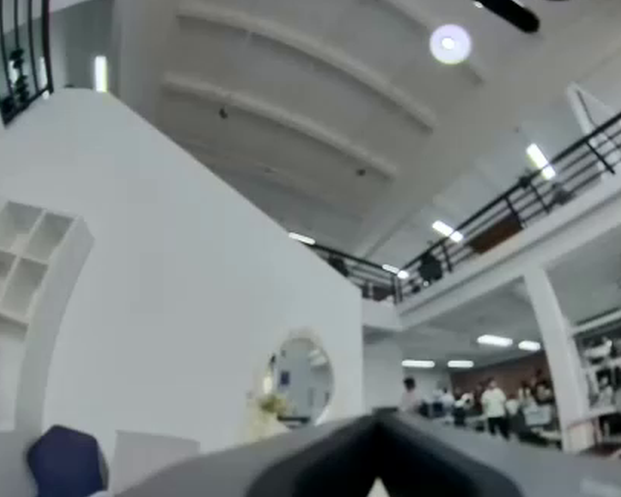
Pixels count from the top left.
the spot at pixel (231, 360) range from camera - 123 cm
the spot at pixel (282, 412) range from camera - 106 cm
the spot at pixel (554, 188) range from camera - 223 cm
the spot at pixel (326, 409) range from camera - 121 cm
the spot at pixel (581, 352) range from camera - 106 cm
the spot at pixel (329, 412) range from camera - 119 cm
